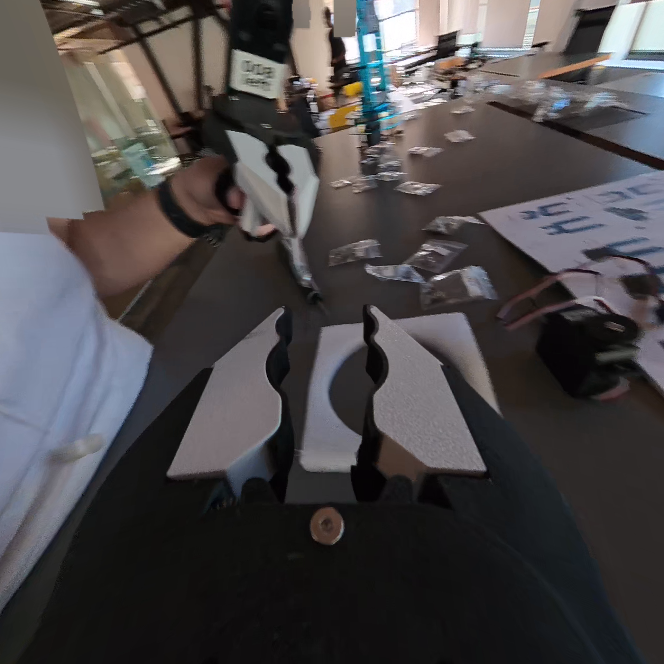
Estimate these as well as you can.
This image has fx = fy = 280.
Out of the spot at (x=131, y=129) and the spot at (x=295, y=187), which one is the farther away?
1) the spot at (x=131, y=129)
2) the spot at (x=295, y=187)
-> 1
What's the camera's distance to the spot at (x=500, y=97)?
1) 0.710 m
2) 0.401 m
3) 0.226 m
-> 1
If I'm looking through this camera, how far away is the spot at (x=134, y=395)?
1) 1.238 m
2) 0.429 m
3) 0.728 m
4) 0.252 m
-> 4
Which one is deeper in the image, the spot at (x=10, y=304) or the spot at (x=568, y=136)?
1) the spot at (x=10, y=304)
2) the spot at (x=568, y=136)
-> 2
Depth reading at the spot at (x=485, y=9)?
1) 9.021 m
2) 4.932 m
3) 1.474 m
4) 2.696 m
-> 2
How far from the spot at (x=568, y=136) is the spot at (x=485, y=9)?
1) 56.136 m
2) 7.399 m
3) 14.539 m
4) 28.568 m
-> 2
